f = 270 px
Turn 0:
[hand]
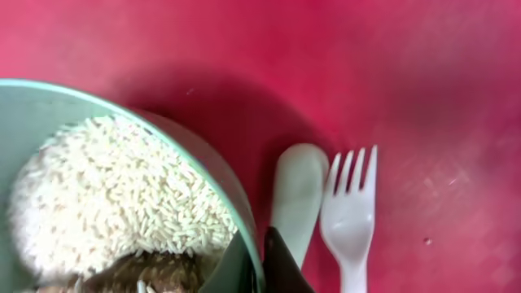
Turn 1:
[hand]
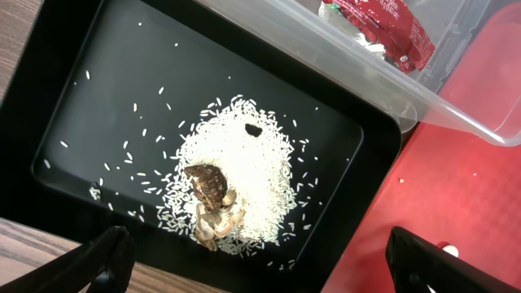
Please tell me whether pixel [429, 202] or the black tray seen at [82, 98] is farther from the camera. pixel [429, 202]
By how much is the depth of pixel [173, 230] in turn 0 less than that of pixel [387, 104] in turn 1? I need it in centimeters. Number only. 10.5
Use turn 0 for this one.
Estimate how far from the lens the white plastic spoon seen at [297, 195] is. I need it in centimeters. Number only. 11.1
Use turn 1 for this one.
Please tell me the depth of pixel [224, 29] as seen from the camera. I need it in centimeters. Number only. 18.9
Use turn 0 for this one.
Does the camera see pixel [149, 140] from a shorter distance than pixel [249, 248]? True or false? False.
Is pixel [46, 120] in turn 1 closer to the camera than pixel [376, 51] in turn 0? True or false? False.
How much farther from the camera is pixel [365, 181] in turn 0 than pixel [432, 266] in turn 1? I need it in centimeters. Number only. 4.8
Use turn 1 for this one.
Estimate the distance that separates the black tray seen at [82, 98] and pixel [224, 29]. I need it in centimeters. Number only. 12.1
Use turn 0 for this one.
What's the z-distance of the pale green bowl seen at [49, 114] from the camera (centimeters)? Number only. 9.2
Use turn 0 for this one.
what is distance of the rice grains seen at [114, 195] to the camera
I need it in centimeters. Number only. 10.0
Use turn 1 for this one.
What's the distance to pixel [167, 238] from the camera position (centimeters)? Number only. 23.2
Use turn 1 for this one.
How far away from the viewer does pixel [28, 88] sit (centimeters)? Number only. 17.5
